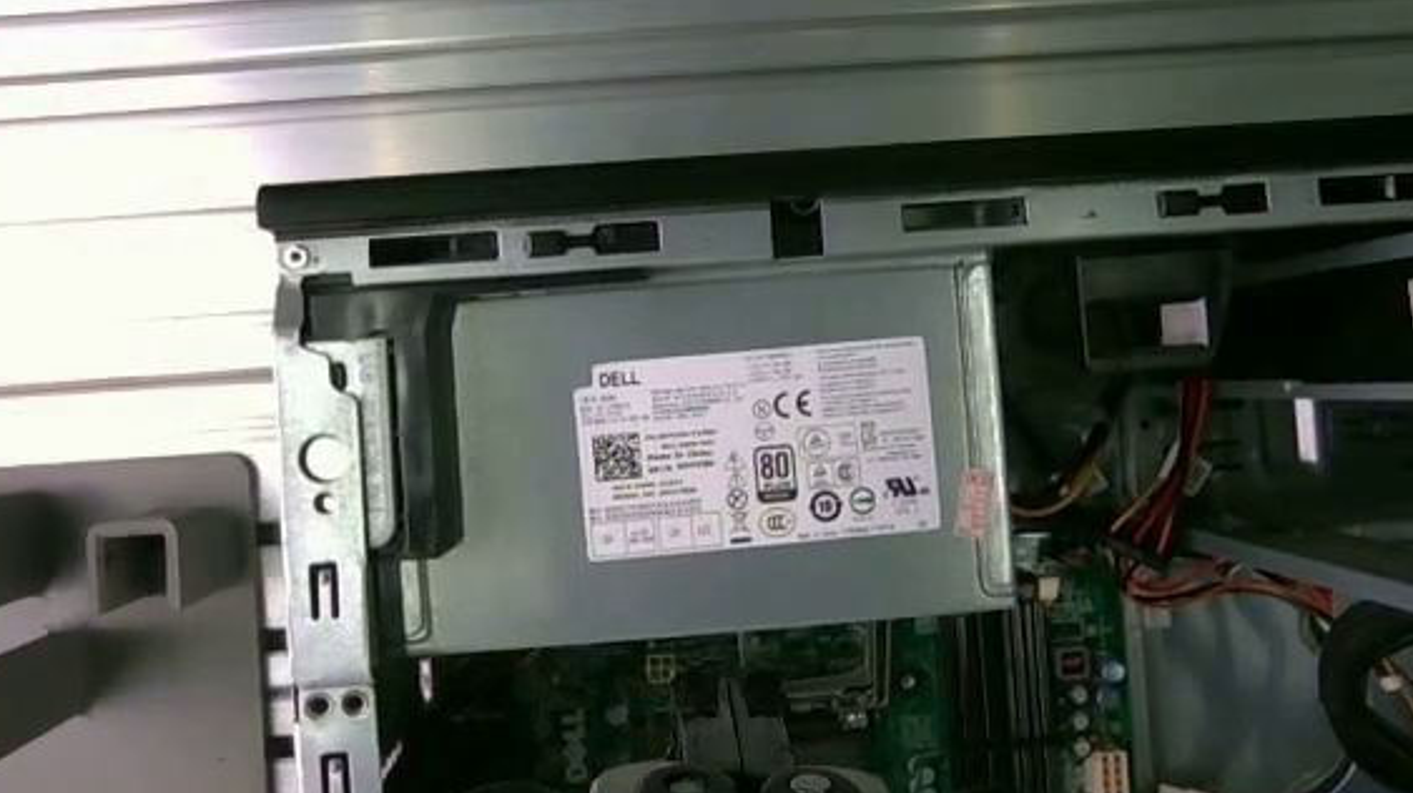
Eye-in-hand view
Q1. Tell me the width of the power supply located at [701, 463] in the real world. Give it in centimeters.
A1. Approximately 7.6 centimeters

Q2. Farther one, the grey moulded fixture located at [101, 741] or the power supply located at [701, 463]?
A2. The grey moulded fixture

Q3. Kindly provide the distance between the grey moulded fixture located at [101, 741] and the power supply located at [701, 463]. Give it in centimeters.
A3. Approximately 28.0 centimeters

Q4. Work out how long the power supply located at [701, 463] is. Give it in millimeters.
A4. Approximately 114 millimeters

